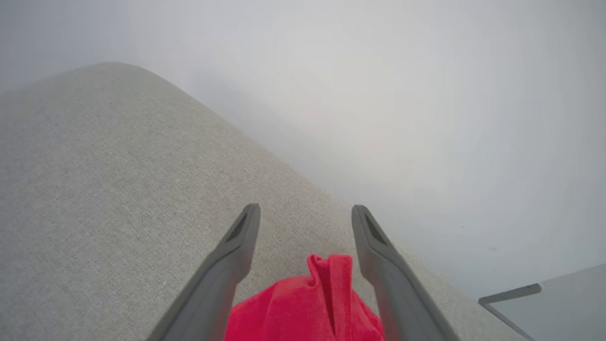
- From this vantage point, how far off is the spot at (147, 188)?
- 11.0 inches.
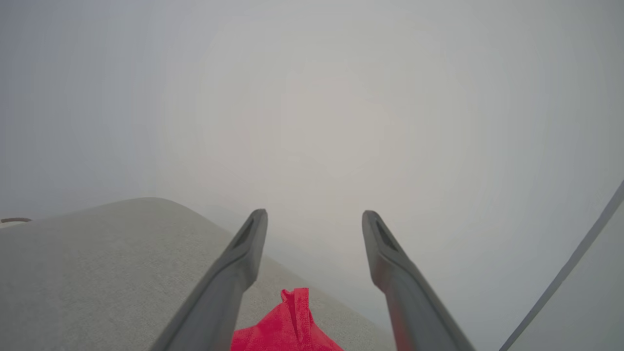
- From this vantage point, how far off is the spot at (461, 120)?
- 15.6 inches.
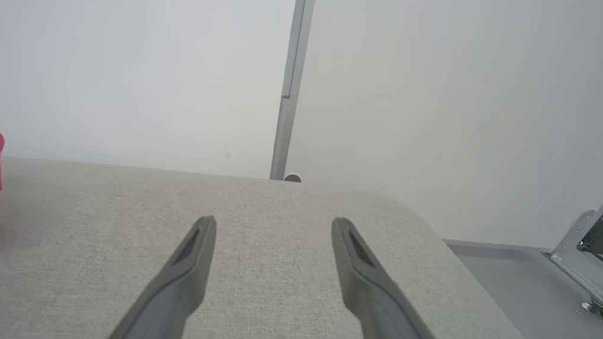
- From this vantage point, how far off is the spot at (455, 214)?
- 34.5 inches.
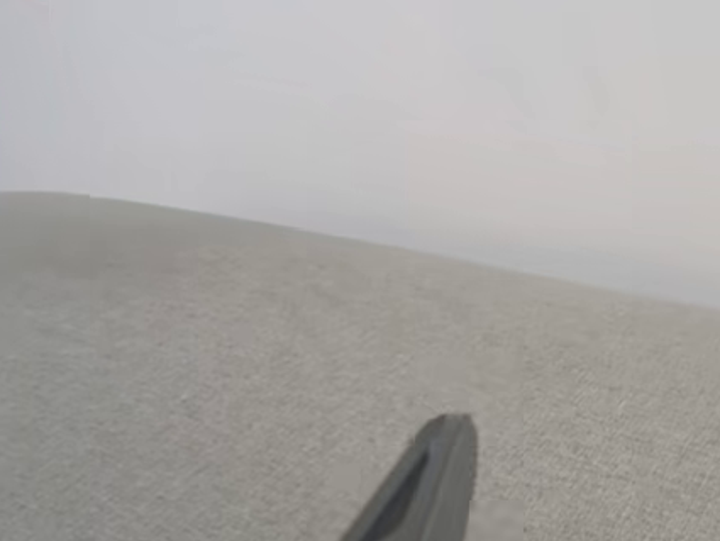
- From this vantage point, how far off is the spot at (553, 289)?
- 16.5 inches.
